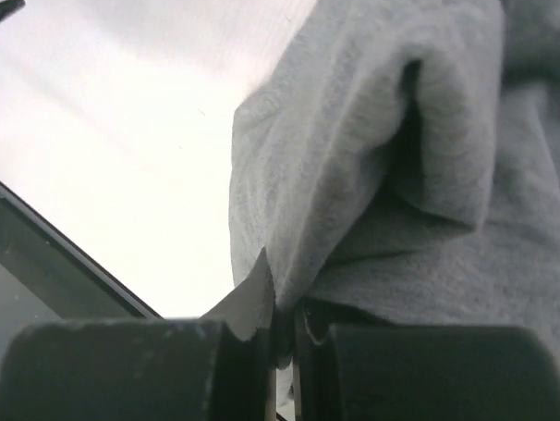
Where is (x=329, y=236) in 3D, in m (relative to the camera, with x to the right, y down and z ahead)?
(0.013, 0.007, 0.098)

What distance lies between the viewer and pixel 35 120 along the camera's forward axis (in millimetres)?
413

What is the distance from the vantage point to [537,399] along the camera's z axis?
0.029 m

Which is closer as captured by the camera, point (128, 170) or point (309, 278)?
point (309, 278)

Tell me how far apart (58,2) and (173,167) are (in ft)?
0.595

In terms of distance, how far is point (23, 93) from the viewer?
404mm

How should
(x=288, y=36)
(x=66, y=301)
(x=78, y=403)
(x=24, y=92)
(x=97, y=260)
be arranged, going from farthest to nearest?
(x=66, y=301) → (x=97, y=260) → (x=24, y=92) → (x=288, y=36) → (x=78, y=403)

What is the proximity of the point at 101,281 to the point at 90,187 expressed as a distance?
140 millimetres

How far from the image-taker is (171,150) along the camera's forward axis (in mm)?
338

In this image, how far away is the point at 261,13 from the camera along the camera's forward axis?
0.254 m

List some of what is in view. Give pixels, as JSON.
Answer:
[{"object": "grey cloth", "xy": [407, 171]}]

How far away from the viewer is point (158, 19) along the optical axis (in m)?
0.292

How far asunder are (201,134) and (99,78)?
12.3 centimetres

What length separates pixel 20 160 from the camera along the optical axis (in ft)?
1.499

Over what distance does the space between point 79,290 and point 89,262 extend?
6.2cm

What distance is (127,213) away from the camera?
401 millimetres

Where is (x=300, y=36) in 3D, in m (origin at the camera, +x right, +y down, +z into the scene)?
(0.014, -0.114, 0.235)

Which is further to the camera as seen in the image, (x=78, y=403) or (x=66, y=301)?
(x=66, y=301)
